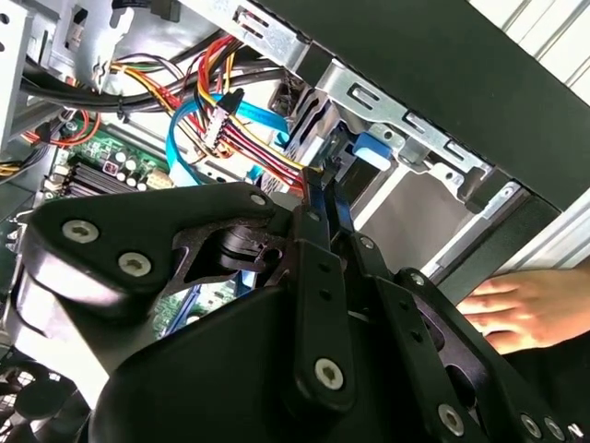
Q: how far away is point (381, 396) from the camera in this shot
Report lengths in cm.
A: 7.5 centimetres.
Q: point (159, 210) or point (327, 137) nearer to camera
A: Point (159, 210).
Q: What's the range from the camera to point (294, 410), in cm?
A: 6.2 centimetres.
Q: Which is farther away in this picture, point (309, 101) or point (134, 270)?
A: Point (309, 101).
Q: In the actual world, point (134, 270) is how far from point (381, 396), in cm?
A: 5.6 centimetres.
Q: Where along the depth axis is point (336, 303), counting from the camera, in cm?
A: 8.2 centimetres.
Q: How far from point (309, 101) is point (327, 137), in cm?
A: 7.6 centimetres.
